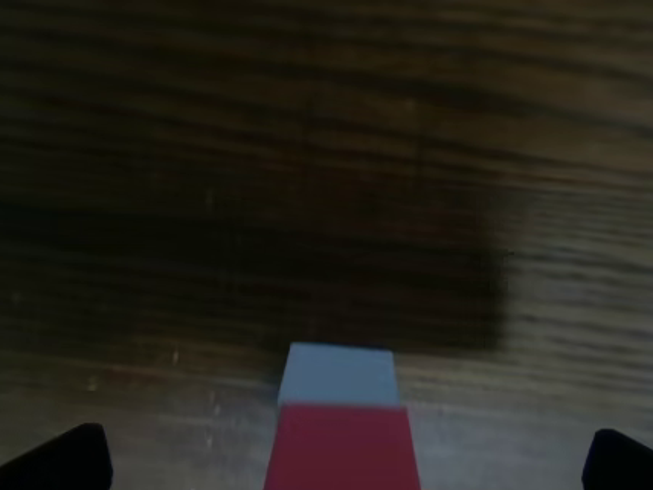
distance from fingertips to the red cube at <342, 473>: 1.4 cm
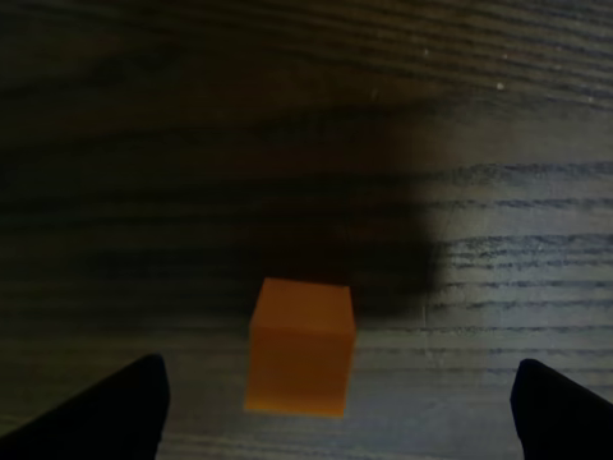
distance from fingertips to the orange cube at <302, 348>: 1.1 cm
